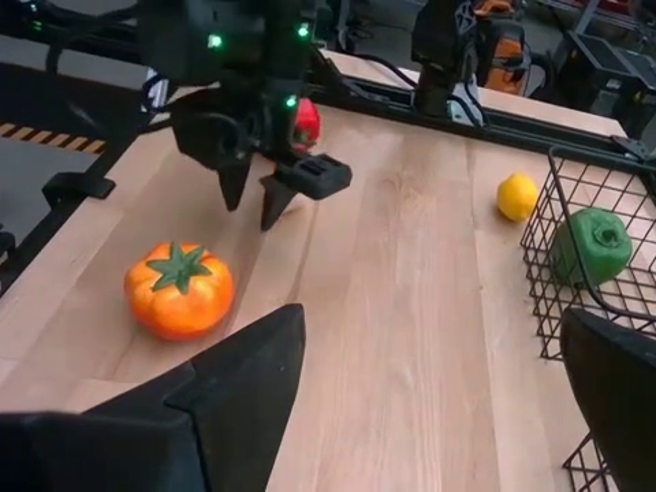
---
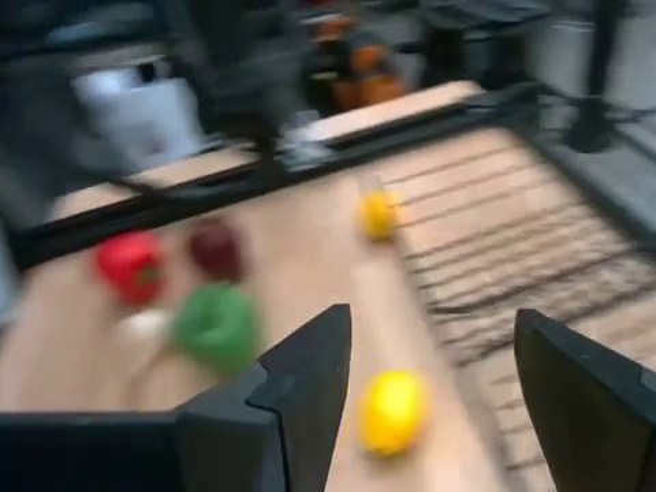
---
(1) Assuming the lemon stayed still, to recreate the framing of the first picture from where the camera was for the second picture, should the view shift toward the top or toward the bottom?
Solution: Toward the bottom.
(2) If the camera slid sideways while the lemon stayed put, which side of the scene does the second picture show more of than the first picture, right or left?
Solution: Right.
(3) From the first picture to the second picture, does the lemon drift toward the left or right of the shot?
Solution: Left.
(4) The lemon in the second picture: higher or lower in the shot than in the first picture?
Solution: Lower.
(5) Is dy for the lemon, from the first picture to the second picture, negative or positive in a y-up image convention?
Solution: Negative.
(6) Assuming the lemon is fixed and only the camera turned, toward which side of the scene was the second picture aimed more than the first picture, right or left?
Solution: Right.
